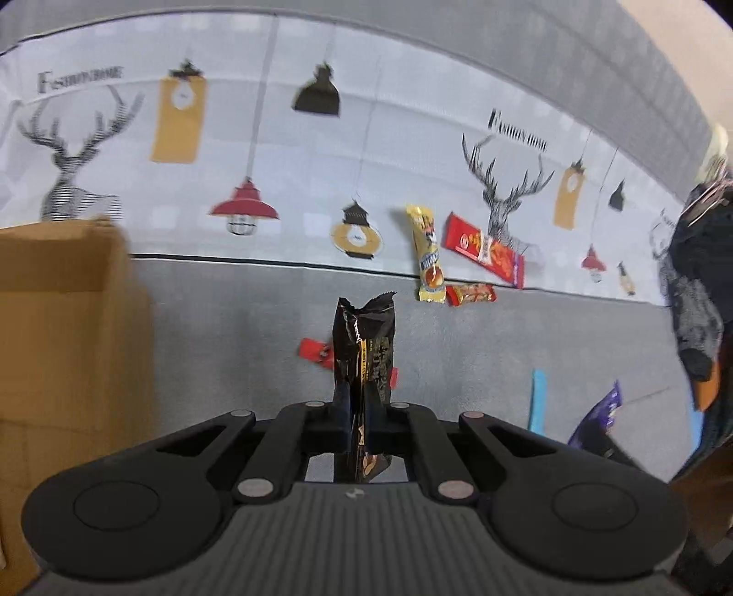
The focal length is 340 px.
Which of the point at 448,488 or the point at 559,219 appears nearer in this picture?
the point at 448,488

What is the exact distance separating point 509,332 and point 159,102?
1.770 feet

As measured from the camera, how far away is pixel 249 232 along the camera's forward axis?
36.5cm

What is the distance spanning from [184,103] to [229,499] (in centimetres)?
42.3

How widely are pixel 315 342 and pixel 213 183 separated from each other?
22.5 centimetres

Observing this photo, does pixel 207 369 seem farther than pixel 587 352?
No

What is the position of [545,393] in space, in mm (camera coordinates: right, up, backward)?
(258, -118, -409)

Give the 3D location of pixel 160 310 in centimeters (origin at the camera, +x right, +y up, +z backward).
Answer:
(-20.1, -0.3, -30.5)

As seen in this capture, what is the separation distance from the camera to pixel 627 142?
17.65 inches

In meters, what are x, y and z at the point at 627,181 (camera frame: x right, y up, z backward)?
(0.563, 0.262, -0.510)

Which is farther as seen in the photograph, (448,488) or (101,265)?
(101,265)

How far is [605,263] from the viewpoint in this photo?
56.5 cm

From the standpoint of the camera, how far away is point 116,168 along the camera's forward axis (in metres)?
0.32

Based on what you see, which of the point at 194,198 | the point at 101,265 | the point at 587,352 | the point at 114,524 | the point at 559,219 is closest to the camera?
the point at 114,524

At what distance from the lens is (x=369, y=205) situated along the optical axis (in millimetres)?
423

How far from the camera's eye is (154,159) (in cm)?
33.4

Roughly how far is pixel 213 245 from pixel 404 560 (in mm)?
363

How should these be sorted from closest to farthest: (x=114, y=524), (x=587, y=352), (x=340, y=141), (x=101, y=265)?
(x=114, y=524), (x=101, y=265), (x=340, y=141), (x=587, y=352)

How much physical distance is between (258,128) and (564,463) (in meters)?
0.42

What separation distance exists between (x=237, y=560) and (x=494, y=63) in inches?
20.34

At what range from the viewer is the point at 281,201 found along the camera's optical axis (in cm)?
38.8

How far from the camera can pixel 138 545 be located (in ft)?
0.12

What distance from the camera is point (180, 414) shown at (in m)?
0.27
